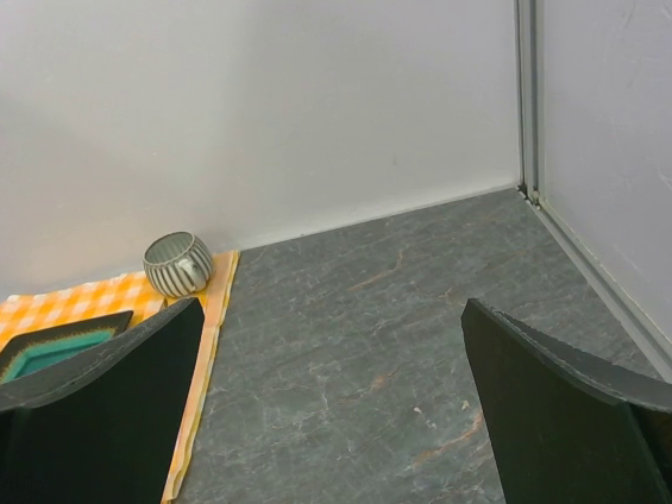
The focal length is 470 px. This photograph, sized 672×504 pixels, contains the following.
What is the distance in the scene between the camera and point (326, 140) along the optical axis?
735mm

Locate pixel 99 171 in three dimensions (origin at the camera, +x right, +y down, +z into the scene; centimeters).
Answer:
(-38.2, -13.0, 74.5)

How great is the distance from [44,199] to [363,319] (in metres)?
0.57

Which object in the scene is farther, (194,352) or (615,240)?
(615,240)

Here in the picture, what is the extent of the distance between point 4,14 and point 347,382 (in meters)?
0.66

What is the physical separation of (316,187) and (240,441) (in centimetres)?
42.6

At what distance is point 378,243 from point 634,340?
0.36 m

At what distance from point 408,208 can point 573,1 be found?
369 mm

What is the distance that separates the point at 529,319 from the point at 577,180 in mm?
227

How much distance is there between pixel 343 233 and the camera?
2.528 ft

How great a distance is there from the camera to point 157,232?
2.667ft

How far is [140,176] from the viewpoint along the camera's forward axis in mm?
752

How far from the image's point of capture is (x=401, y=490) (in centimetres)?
41.3

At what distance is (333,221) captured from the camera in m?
0.80

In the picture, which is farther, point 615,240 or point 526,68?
point 526,68

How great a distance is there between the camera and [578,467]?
81 mm

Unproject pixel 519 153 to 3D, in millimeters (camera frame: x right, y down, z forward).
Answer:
(303, -162, 763)

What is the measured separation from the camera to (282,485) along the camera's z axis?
0.44 m

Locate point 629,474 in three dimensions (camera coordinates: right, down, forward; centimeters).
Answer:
(4.2, 3.2, 6.7)

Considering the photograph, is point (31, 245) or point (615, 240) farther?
point (31, 245)

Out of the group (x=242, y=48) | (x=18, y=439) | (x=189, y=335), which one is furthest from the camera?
(x=242, y=48)

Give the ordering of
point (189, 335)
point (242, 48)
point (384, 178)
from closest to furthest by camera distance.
point (189, 335) < point (242, 48) < point (384, 178)

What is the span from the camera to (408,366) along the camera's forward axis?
519mm
